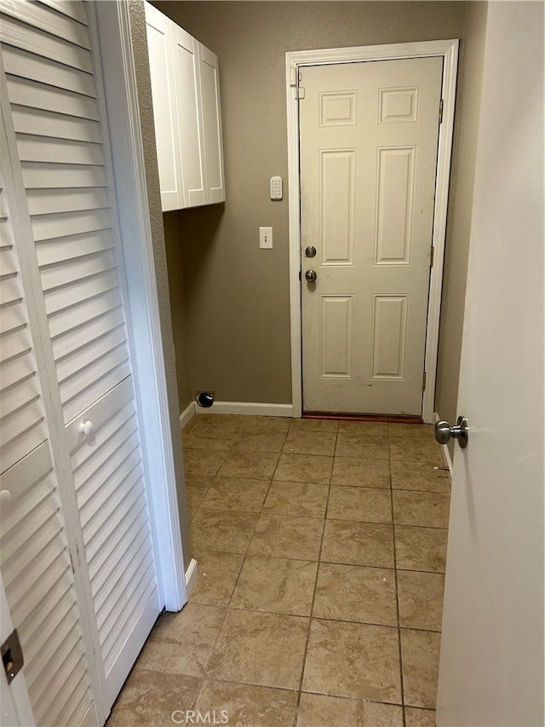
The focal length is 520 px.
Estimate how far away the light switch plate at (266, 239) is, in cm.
316.6
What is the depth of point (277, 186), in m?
3.053
